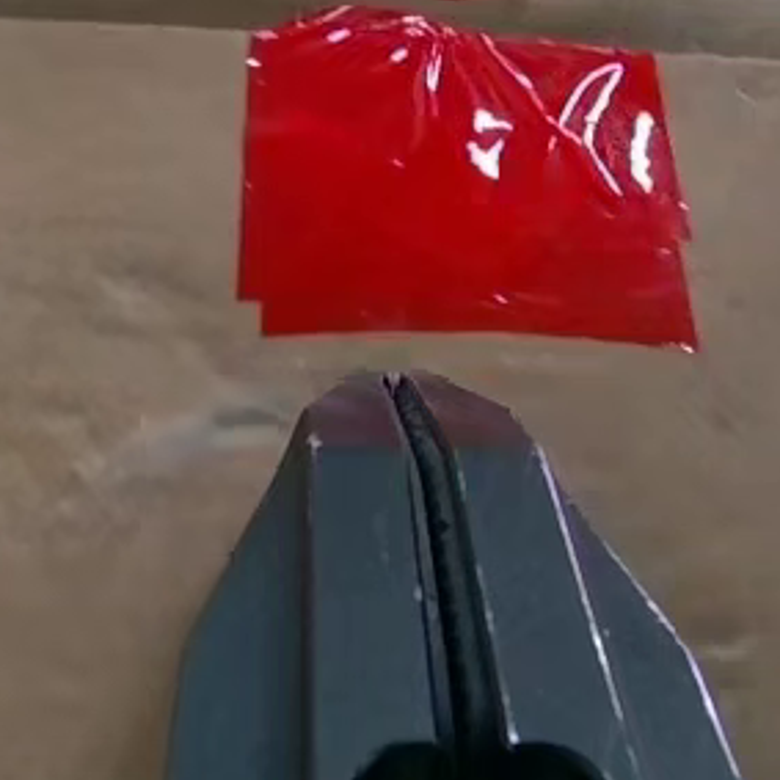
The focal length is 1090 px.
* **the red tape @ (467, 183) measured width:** 4.8 centimetres
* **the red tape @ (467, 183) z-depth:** 11.9 centimetres
